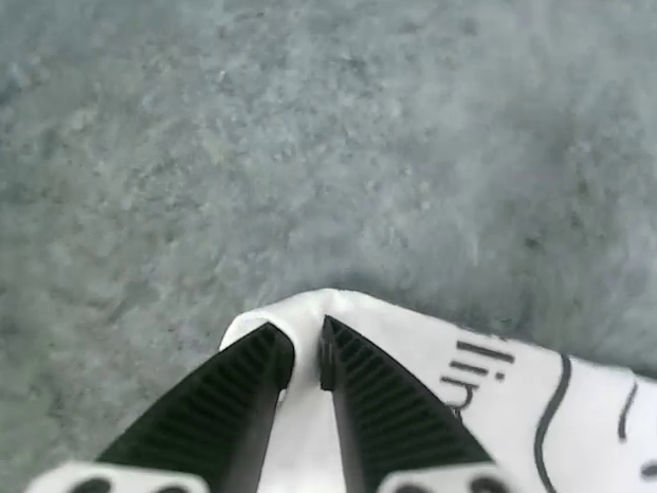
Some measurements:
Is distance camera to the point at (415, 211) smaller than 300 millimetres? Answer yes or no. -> yes
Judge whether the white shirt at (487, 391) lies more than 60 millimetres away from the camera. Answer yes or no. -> yes
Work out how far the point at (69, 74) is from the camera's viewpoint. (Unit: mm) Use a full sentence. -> In this image, the depth of the point at (69, 74) is roughly 127 millimetres.
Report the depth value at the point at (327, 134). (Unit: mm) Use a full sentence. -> The point at (327, 134) has a depth from the camera of 139 millimetres.
